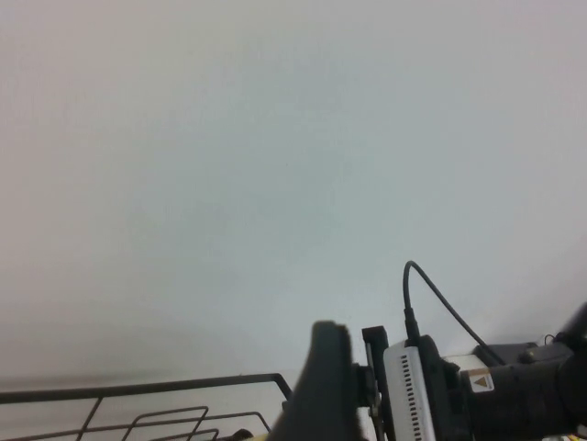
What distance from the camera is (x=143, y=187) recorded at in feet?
1.517

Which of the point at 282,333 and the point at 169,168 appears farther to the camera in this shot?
the point at 282,333

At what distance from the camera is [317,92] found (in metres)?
0.463

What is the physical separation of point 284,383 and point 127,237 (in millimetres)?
347

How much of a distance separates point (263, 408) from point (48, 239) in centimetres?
39.8

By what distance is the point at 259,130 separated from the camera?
46.7 cm

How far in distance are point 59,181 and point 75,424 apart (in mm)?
309

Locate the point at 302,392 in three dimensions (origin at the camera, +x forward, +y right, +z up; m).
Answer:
(0.083, 0.002, -0.024)

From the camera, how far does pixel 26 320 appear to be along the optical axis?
504mm

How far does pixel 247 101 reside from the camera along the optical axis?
442 mm

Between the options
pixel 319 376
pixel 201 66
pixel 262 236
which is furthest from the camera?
pixel 262 236

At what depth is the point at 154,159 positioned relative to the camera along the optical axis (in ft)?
1.473

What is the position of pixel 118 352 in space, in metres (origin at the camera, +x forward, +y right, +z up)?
(0.576, -0.177, -0.129)

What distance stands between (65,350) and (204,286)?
0.146 meters

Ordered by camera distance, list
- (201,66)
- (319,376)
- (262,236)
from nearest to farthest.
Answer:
1. (319,376)
2. (201,66)
3. (262,236)

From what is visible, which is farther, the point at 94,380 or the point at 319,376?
the point at 94,380

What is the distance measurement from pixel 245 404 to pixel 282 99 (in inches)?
16.97

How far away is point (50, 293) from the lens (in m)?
0.497

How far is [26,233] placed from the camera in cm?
44.7

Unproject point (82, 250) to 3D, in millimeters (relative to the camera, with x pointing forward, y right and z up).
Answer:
(479, -179, -19)

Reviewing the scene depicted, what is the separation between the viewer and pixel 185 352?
62.0 cm

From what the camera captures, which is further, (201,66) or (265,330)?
(265,330)

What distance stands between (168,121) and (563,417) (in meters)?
0.342
